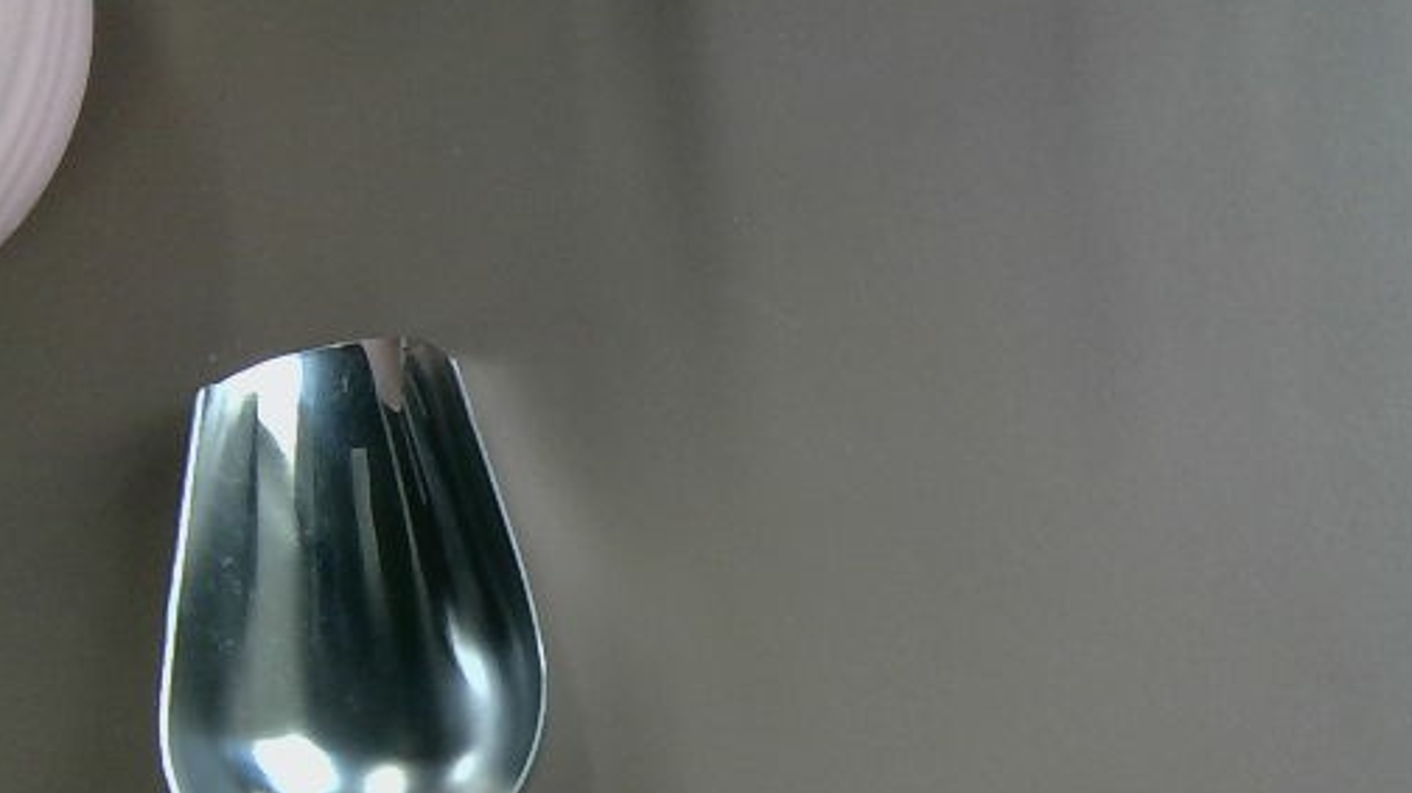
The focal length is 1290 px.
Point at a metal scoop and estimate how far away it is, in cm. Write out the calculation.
Pixel: (351, 654)
Endpoints: (165, 748), (522, 779)
Apparent size = √((522 − 165)² + (779 − 748)²) = 358 px
True size ≈ 9.0 cm
Depth = focal length × true size / apparent size = 1290 × 9.0 / 358 = 32.4 cm
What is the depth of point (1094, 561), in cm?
37.1
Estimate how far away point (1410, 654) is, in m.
0.375
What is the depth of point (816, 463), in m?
0.369
